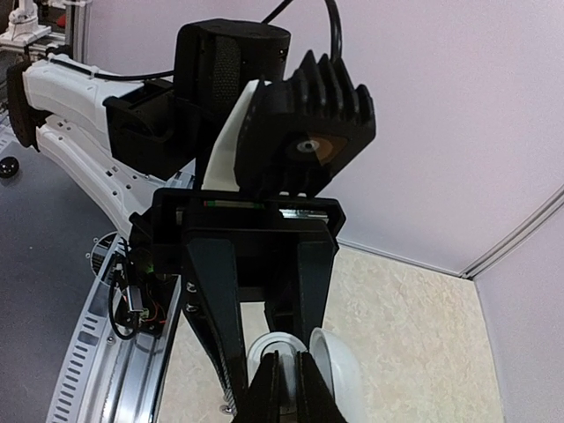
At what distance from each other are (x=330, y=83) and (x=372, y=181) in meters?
0.490

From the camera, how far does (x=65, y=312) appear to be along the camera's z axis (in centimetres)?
32.3

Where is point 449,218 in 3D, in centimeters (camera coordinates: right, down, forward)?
(37.0, 1.9, 59.9)

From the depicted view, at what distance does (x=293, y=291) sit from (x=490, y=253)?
2.566 feet

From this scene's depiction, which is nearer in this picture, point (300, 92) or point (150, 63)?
point (300, 92)

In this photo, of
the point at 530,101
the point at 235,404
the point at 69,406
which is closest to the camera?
the point at 235,404

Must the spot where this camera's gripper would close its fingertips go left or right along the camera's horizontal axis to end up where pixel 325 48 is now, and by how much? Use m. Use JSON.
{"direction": "right", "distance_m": 0.058}

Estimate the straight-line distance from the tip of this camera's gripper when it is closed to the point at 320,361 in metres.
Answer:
0.012

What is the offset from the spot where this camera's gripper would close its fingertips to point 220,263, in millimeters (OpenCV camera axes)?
(-27, -31, 26)

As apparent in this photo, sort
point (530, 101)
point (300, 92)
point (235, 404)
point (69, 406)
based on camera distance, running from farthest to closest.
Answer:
point (530, 101) > point (69, 406) > point (235, 404) > point (300, 92)

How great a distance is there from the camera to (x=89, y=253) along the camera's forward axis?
1.284 ft

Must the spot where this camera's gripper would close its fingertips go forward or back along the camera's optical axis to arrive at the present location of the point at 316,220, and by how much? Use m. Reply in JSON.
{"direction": "forward", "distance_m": 0.057}

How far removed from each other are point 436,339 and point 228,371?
0.581m

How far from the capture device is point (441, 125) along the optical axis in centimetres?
44.3

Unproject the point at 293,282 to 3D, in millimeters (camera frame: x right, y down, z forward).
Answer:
(4, 32, 133)

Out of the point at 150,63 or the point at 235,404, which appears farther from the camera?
the point at 150,63

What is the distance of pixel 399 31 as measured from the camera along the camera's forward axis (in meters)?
0.343

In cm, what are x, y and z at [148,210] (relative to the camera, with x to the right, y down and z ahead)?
(-15.0, 0.0, 31.3)

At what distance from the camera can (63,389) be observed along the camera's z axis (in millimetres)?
260

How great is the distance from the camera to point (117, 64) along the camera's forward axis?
397 millimetres

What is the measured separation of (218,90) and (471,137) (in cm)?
47.4

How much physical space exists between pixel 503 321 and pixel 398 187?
46.2 cm

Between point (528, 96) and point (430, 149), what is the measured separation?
215 mm

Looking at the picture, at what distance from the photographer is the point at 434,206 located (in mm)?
575

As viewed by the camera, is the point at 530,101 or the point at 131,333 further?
the point at 530,101

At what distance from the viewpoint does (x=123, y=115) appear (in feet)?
0.667

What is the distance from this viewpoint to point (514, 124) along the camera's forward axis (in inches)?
16.40
